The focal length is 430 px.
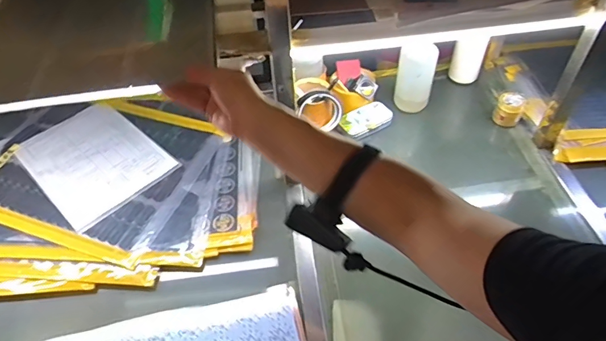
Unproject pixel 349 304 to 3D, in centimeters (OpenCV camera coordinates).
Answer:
(7.2, 20.8, 66.6)

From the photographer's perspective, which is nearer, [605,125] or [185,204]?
[185,204]

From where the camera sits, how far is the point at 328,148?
1.489 ft

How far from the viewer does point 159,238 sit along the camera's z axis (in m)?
0.746

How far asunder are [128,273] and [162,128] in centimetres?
33.8

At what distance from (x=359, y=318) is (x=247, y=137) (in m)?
0.350

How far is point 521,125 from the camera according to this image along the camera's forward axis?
90.9 cm

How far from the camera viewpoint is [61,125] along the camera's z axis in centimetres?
95.6

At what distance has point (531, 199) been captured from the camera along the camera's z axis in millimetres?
796

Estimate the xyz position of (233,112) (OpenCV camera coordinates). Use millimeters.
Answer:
(-75, -63, 470)

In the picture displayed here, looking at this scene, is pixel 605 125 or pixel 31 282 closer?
pixel 31 282

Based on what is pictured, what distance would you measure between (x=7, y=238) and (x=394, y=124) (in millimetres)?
778

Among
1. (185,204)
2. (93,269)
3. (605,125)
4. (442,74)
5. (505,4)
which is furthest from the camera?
(442,74)

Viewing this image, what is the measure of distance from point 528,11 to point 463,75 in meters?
0.357

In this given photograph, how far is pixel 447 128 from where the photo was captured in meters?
0.965

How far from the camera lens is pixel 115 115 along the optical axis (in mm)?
972

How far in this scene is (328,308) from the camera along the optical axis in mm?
674

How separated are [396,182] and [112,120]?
758 millimetres

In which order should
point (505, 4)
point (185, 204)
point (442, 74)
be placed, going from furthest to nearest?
point (442, 74)
point (185, 204)
point (505, 4)

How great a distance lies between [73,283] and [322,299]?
1.307 ft

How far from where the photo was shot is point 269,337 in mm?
618

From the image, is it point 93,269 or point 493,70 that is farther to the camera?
point 493,70

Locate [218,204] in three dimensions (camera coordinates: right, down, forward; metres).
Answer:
(-0.154, 0.062, 0.789)
